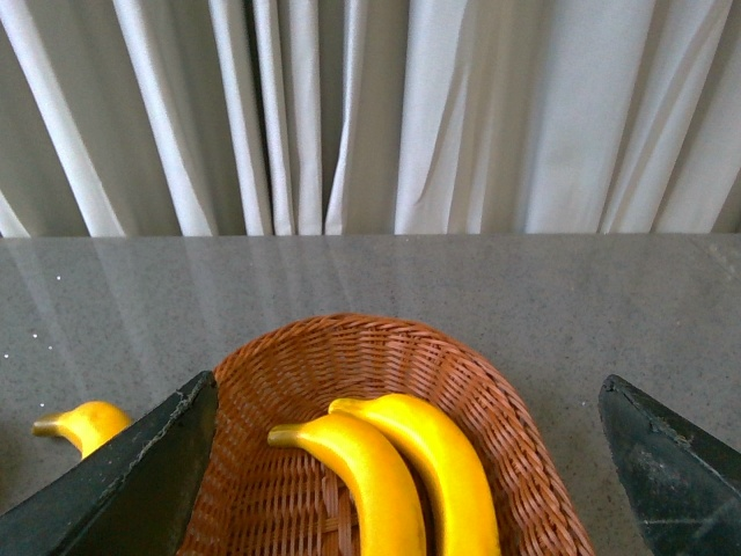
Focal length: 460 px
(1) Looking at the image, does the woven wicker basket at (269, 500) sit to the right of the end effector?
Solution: nope
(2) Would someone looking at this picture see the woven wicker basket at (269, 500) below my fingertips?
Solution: Yep.
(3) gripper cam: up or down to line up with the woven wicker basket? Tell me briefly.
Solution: Nudge it down.
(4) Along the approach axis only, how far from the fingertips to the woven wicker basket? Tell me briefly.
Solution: Looks like 12.2 centimeters.
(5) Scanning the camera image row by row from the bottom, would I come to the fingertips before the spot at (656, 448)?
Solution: Nope.
